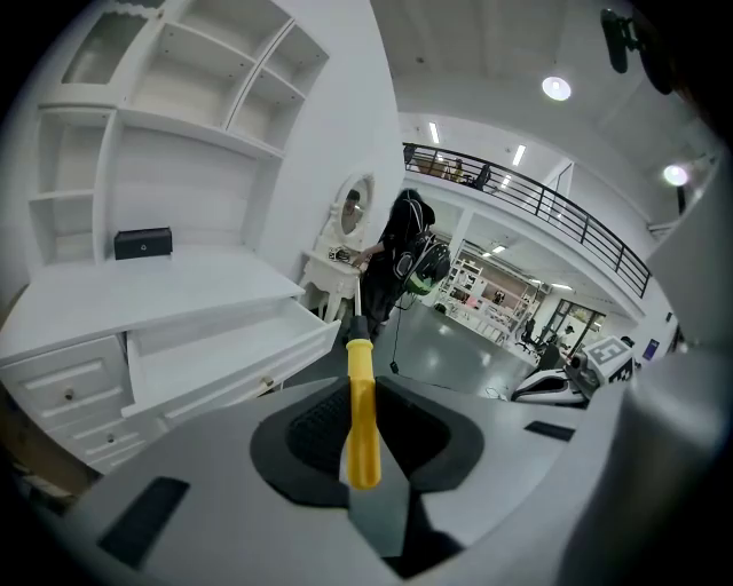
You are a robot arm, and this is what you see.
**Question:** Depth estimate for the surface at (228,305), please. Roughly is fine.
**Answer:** 41 centimetres

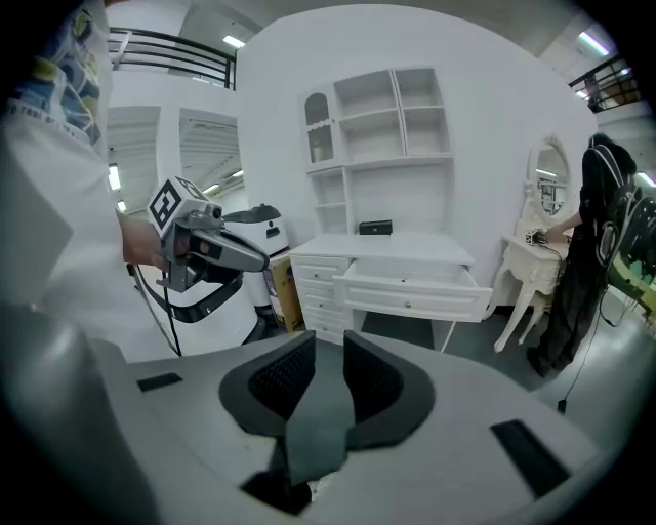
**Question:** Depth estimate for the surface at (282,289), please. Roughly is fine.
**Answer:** 108 centimetres

